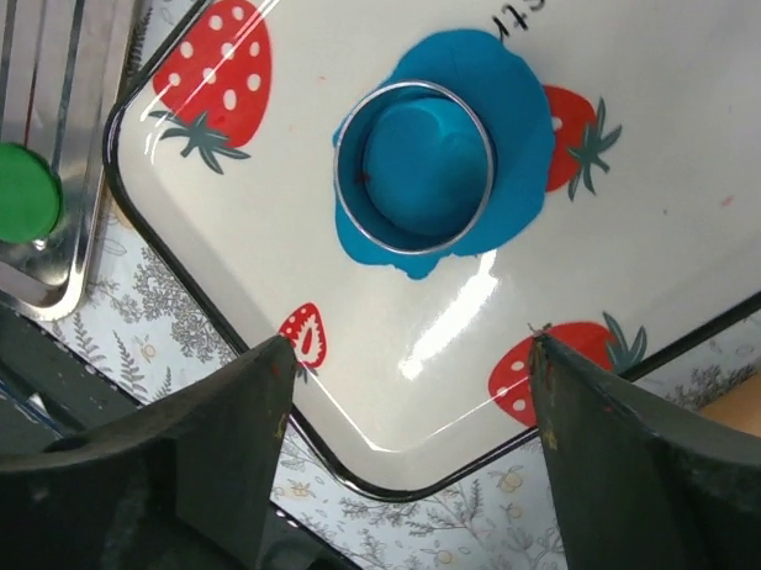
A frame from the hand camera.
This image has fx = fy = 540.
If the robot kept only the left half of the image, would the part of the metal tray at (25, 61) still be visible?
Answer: Yes
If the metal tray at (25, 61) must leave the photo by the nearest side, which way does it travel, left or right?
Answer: Left
